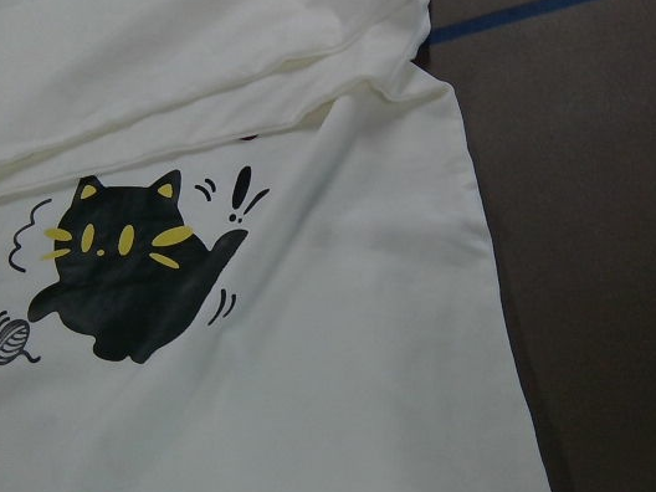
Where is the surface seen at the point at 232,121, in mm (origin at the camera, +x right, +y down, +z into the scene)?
(-60, -79, 363)

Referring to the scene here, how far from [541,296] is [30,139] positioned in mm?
356

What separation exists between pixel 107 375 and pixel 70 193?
130 mm

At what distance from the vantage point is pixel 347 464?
29.3cm

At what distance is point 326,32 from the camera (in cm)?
35.9

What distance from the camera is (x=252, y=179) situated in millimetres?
348

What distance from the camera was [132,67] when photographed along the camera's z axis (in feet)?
1.312

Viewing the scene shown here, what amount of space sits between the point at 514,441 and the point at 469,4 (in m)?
0.245

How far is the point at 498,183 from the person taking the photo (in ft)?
1.000

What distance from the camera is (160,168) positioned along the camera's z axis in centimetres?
37.2

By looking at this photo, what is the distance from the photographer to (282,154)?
1.140 feet

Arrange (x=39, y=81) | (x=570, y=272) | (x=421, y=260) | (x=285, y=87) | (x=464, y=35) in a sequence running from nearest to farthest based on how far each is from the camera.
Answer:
(x=570, y=272), (x=421, y=260), (x=464, y=35), (x=285, y=87), (x=39, y=81)

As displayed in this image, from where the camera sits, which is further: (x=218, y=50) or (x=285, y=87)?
(x=218, y=50)

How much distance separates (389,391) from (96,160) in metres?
0.247

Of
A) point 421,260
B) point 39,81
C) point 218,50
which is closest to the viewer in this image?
point 421,260

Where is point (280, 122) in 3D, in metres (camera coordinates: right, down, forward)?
(-0.029, -0.076, 0.352)

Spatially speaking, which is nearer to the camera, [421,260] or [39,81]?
[421,260]

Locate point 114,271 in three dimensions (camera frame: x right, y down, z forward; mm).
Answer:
(-134, 16, 366)

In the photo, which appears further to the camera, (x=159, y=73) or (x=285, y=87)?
(x=159, y=73)

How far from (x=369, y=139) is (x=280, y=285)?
3.90 inches

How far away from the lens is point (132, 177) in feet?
1.240

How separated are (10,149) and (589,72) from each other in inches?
15.07

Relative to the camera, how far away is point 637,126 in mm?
289
